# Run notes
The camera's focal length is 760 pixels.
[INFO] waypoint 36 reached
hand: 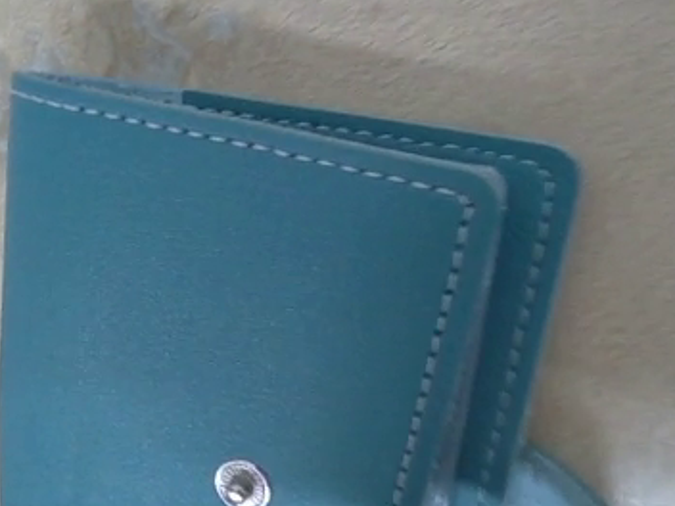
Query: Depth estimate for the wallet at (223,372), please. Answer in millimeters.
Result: about 104 mm
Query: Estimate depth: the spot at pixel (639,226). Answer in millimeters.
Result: about 101 mm
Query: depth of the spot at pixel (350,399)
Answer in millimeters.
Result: about 100 mm
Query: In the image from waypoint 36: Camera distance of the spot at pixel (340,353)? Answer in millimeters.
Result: about 99 mm
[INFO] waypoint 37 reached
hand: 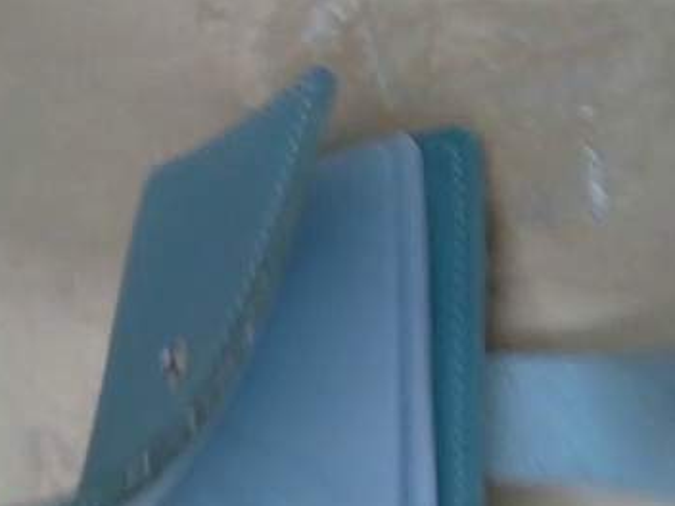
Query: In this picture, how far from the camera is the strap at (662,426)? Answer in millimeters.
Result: about 111 mm
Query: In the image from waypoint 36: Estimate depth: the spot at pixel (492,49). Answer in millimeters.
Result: about 102 mm
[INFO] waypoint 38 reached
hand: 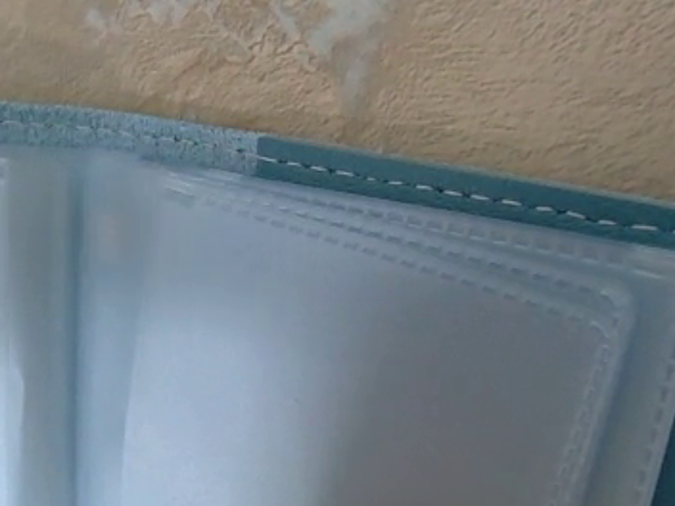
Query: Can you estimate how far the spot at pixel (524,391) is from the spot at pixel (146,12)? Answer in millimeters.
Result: about 62 mm
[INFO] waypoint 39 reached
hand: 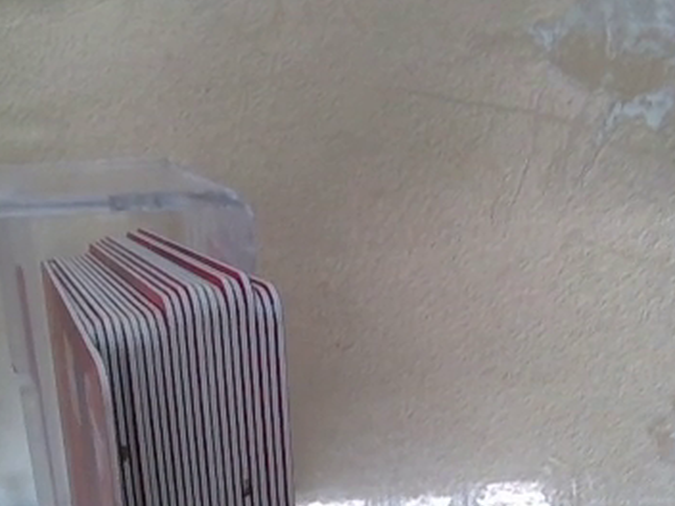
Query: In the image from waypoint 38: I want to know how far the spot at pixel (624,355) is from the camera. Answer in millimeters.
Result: about 70 mm
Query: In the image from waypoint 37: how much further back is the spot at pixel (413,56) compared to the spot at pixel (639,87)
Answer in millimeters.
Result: about 23 mm
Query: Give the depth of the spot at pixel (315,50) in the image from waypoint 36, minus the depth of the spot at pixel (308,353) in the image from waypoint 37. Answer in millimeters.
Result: -25 mm
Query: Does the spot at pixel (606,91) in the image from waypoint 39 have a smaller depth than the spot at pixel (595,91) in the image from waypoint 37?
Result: no
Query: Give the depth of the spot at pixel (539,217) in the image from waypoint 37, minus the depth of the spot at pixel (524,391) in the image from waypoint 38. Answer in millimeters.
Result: 60 mm
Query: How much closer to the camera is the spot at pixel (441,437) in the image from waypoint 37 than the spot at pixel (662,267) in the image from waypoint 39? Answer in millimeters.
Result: 32 mm
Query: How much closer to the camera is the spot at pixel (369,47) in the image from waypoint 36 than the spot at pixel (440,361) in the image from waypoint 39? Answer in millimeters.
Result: 52 mm
